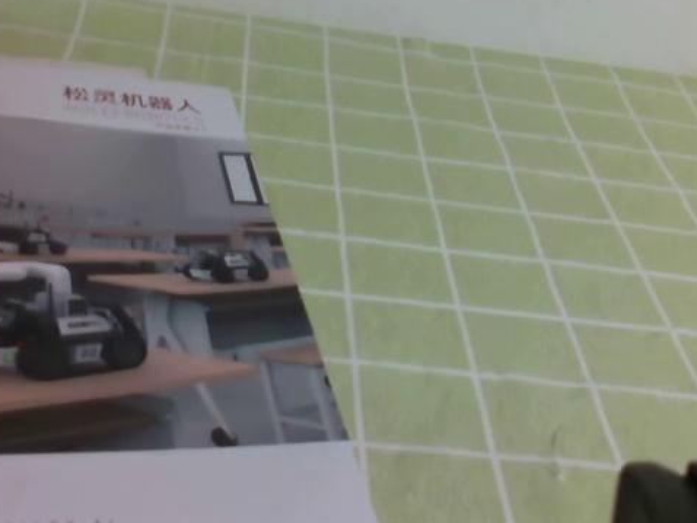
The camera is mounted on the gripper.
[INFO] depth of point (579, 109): 0.518 m
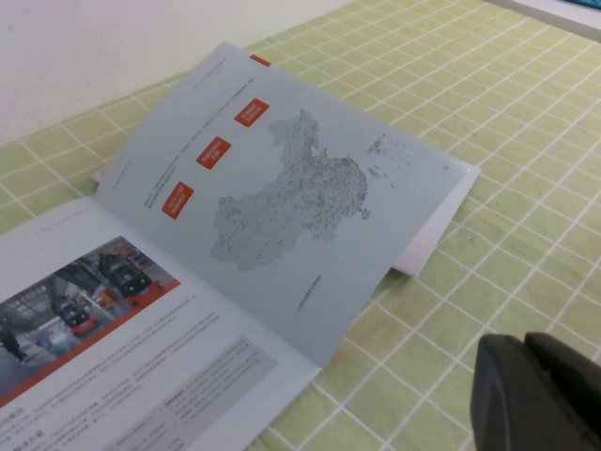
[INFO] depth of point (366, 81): 0.786 m
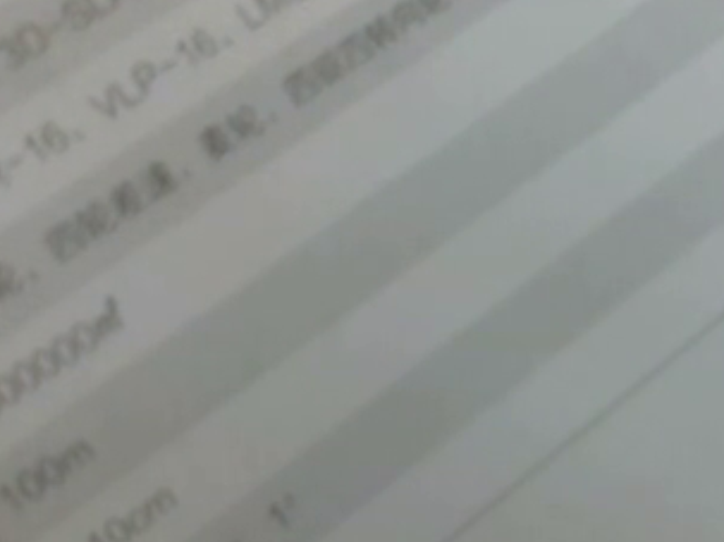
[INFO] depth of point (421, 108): 0.123 m
